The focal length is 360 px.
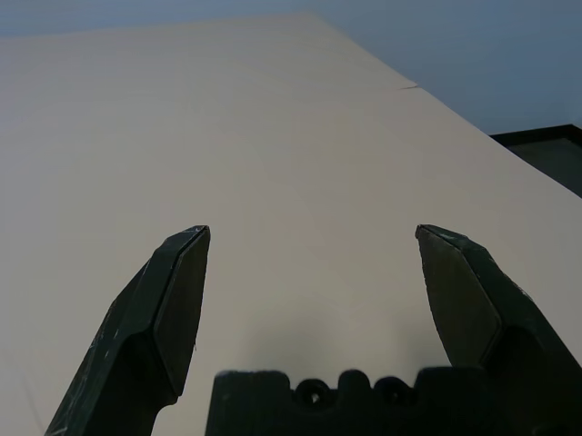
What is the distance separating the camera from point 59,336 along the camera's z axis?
19.5 centimetres

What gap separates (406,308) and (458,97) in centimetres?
106.9

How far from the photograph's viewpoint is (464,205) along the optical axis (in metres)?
0.264

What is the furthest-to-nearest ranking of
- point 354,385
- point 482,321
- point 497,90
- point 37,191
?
point 497,90
point 37,191
point 482,321
point 354,385

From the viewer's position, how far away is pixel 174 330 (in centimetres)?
8.8

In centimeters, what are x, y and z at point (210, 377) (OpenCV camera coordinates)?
(-3.6, 7.7, 17.3)

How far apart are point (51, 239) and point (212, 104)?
0.260 m

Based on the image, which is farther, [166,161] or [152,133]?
[152,133]

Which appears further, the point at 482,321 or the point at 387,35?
the point at 387,35

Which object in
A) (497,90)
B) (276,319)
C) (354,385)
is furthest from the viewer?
(497,90)

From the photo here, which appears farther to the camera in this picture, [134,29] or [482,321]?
[134,29]

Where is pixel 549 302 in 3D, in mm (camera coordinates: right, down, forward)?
(145, 46, 194)

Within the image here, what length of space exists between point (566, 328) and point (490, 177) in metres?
0.146

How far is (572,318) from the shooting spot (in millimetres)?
186

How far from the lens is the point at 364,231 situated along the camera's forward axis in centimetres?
24.8

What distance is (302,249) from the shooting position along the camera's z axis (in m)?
0.237

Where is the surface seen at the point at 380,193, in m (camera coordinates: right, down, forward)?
(0.075, -0.020, 0.283)

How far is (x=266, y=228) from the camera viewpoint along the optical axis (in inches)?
10.10

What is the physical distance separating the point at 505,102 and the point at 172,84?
3.488 feet

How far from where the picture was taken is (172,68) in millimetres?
584

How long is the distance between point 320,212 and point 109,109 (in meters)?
0.345

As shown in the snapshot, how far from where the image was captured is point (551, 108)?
118.3 cm

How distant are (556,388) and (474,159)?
0.290 metres
